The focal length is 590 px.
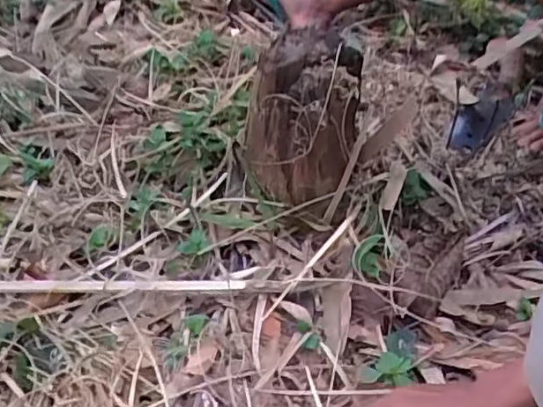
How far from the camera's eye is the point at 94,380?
66.8 centimetres

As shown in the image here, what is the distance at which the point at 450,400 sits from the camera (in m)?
0.52

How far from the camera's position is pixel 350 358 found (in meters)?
0.72

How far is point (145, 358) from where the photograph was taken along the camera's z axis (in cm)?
70.4

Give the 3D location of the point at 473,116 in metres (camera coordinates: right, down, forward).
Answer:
(0.343, -0.147, 0.994)

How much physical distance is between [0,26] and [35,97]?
0.22 metres

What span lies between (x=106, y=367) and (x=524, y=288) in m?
0.54

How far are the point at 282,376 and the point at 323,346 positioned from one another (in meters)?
0.06

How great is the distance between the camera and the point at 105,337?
737mm

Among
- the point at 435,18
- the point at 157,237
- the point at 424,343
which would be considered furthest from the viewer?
the point at 435,18

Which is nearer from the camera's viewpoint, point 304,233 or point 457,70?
point 304,233

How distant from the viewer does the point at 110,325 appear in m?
0.75

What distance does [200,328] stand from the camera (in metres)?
0.72

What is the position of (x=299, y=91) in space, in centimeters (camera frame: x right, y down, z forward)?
(3.3, -13.5, 71.0)

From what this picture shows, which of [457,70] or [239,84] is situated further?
[457,70]

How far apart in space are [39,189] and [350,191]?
479 millimetres

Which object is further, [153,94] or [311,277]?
[153,94]

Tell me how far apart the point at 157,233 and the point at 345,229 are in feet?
0.84

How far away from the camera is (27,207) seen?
852mm

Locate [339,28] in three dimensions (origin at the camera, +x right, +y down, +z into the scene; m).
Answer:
(0.151, -0.387, 1.305)

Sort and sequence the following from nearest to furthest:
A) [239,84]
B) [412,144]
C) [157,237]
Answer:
[157,237] → [412,144] → [239,84]

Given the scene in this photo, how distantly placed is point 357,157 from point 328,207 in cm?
7.7

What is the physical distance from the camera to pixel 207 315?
0.75m
